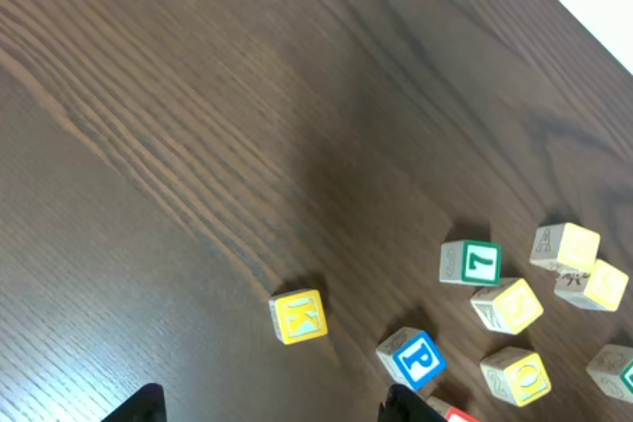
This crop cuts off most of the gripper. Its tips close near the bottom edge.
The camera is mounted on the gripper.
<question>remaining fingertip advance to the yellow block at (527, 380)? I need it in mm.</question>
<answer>174</answer>
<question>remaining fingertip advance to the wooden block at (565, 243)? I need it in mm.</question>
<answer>227</answer>
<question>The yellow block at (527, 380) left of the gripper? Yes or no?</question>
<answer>no</answer>
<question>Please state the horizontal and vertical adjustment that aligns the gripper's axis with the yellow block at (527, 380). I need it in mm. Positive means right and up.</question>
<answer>+183, -150</answer>
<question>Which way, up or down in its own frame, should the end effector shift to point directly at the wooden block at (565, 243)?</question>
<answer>down</answer>
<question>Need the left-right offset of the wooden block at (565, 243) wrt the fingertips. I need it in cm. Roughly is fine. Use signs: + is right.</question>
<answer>+22</answer>
